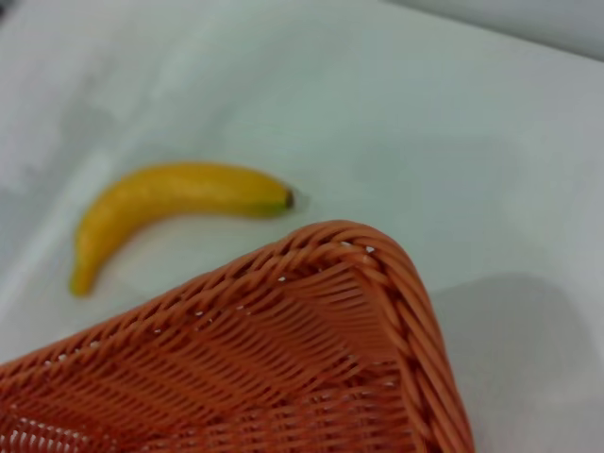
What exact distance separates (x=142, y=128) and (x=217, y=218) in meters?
0.119

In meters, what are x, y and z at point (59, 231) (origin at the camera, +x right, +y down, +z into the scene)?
(-0.196, 0.003, 0.455)

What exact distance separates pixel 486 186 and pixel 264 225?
0.149 m

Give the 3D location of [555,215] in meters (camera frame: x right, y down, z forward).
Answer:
(0.142, -0.007, 0.332)

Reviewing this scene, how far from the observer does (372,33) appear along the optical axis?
43.7 cm

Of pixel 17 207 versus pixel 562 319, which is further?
pixel 17 207

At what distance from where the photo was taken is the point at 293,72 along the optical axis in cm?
44.5

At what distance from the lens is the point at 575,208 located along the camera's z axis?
331 mm

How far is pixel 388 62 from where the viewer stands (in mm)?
422

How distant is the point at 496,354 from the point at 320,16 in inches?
11.60

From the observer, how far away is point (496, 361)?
30.8 centimetres

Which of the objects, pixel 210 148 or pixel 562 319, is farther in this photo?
pixel 210 148

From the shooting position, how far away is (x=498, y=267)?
0.331m

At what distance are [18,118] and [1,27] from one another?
0.155 meters

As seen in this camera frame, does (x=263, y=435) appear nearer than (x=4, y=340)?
Yes

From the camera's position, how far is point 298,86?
43.9 centimetres

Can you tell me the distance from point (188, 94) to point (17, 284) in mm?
201

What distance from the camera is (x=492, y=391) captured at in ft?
0.992

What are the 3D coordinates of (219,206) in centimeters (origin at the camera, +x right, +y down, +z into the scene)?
(-5.9, -1.4, 37.8)

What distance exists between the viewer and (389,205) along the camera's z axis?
37.3cm

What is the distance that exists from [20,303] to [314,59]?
0.294 meters
